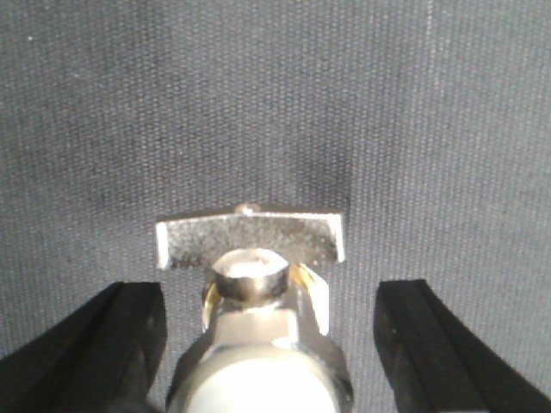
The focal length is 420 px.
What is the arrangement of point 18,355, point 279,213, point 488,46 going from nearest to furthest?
point 18,355, point 279,213, point 488,46

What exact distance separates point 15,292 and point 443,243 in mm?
174

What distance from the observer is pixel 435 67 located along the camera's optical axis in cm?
15.1

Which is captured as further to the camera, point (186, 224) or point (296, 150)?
point (296, 150)

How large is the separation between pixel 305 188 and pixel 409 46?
0.062 meters

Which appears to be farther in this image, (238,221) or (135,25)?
(135,25)

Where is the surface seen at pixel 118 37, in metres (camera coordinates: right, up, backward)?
(-0.053, 0.054, -0.152)

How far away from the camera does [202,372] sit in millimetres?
82

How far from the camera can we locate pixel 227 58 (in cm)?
15.2

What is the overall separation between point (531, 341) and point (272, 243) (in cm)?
13.4

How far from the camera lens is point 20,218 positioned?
16.9 cm

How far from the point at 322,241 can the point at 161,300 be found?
43 mm

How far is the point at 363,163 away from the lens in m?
0.160

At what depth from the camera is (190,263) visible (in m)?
0.111

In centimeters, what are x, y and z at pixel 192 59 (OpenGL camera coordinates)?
(-2.7, 4.6, -15.3)

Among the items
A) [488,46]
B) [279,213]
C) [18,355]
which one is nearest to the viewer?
[18,355]

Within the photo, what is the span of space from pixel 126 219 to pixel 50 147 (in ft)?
0.129

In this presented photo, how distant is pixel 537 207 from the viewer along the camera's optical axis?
162 mm

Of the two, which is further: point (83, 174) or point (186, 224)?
point (83, 174)

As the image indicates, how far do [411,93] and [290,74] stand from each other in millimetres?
44

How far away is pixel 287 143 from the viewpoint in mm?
158

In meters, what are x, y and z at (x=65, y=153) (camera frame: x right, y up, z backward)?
(-0.076, 0.013, -0.163)

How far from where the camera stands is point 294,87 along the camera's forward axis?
0.154 m
